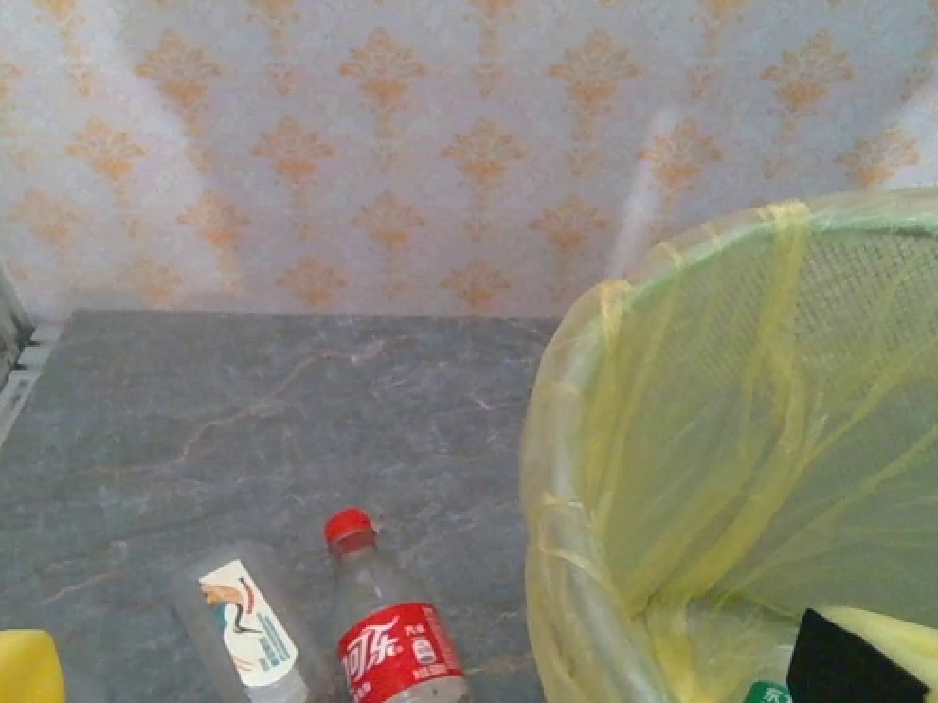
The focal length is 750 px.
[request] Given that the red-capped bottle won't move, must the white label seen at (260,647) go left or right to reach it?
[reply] right
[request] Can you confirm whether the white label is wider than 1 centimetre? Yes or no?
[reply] yes
